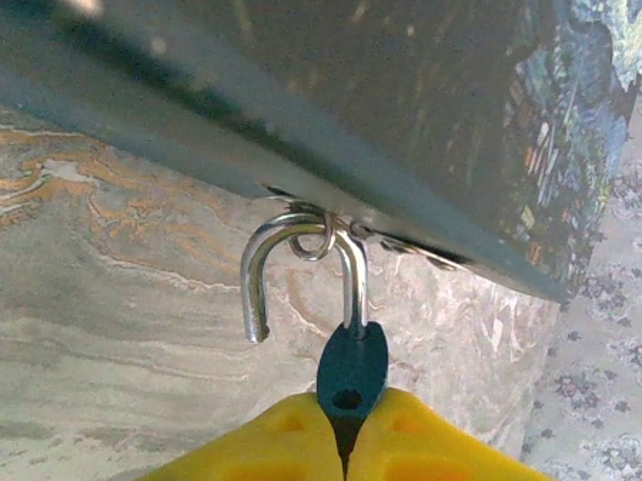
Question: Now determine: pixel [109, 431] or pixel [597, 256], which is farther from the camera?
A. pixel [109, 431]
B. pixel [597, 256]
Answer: B

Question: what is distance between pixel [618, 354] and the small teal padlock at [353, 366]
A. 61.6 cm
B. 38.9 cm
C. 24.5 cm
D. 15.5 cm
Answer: A

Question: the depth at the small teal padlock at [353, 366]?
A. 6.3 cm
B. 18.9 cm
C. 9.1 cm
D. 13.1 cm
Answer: C

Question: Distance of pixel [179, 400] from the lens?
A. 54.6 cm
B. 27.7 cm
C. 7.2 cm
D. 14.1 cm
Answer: D

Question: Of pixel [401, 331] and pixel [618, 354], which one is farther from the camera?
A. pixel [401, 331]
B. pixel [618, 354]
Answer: B

